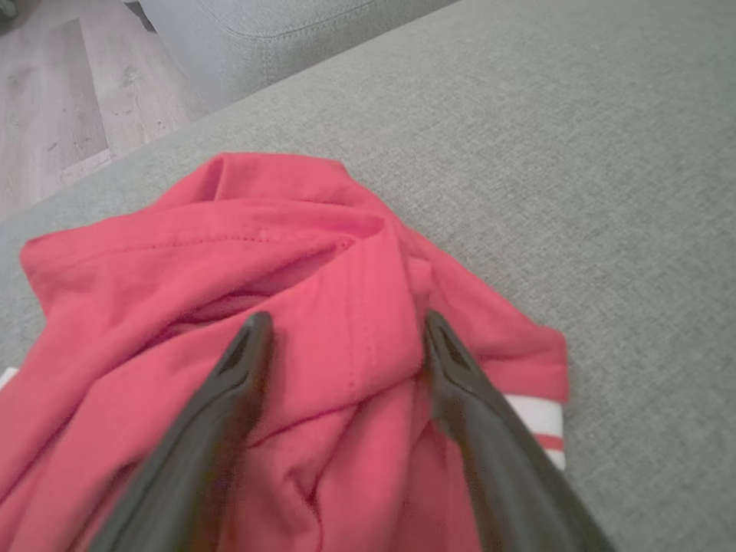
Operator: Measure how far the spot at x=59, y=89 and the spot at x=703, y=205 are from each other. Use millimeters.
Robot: 1601 millimetres
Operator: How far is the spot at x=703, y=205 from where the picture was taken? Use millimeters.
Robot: 143 millimetres
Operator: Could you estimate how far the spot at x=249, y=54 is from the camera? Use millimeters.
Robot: 414 millimetres
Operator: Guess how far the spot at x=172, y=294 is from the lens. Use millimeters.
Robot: 110 millimetres
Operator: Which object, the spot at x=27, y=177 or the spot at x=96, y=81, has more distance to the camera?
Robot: the spot at x=96, y=81
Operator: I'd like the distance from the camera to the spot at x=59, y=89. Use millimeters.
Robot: 1135 millimetres
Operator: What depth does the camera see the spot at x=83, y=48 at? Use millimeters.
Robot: 1296 millimetres
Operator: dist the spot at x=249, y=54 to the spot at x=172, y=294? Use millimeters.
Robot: 402 millimetres
